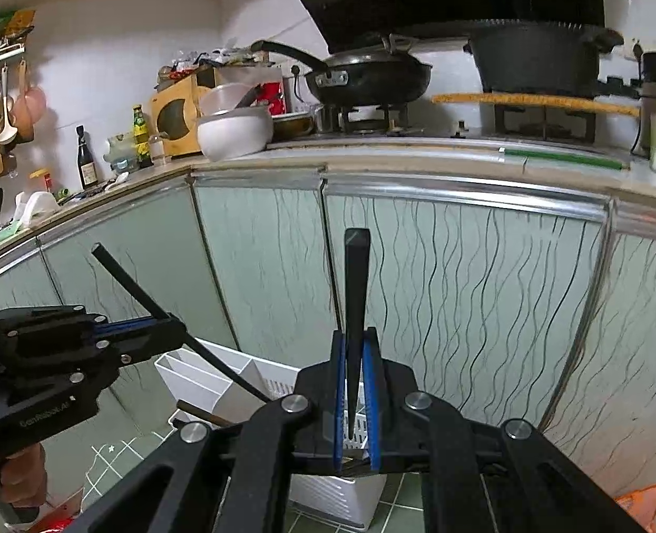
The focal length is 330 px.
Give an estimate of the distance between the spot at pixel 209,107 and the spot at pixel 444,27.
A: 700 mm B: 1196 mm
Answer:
A
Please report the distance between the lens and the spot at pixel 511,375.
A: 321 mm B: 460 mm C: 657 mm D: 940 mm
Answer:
B
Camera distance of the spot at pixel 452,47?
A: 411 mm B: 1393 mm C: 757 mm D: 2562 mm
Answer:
C
